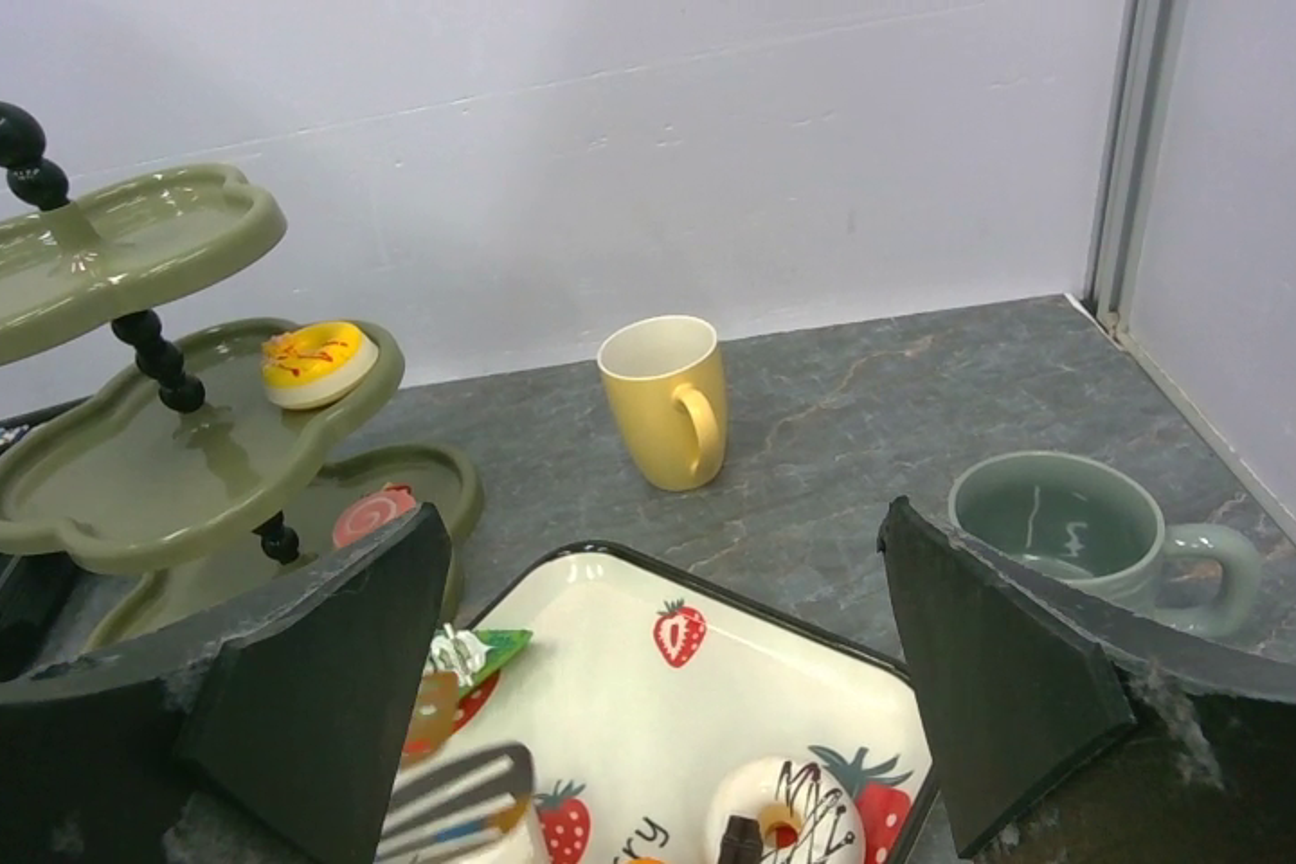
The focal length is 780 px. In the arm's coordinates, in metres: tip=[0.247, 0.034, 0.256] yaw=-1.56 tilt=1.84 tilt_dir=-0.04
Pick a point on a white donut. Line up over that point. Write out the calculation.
White donut: pixel (773, 782)
Going straight down, the gripper lands: below the image
Error right in the image ≈ 0.006 m
Error up in the image ≈ 0.070 m
Image right, in the arm's axes = (cos(yaw), sin(yaw)) = (cos(-1.56), sin(-1.56)) = (0.011, -1.000)
Image up, in the arm's axes = (-sin(yaw), cos(yaw)) = (1.000, 0.011)
Move = error right * image right + error up * image up = 0.006 * (0.011, -1.000) + 0.070 * (1.000, 0.011) = (0.070, -0.005) m
Goal = tip + move = (0.247, 0.034) + (0.070, -0.005) = (0.317, 0.029) m
Length of the move = sqrt(0.070^2 + (-0.005)^2) = 0.070 m
Lined up already (within 0.02 m)? 0.070 >= 0.02, so no
